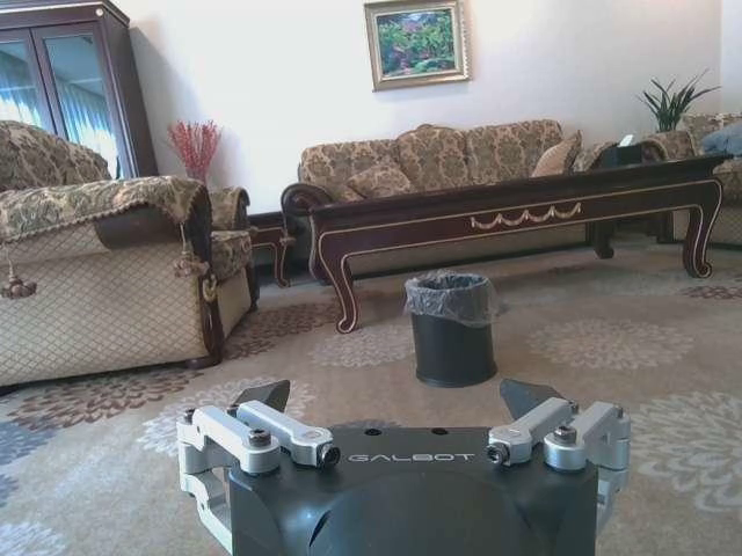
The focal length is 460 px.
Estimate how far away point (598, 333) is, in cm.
144.0
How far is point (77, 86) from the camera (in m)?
3.12
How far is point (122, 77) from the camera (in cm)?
319.1
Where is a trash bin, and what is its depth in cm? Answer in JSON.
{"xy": [449, 306], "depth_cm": 114.3}
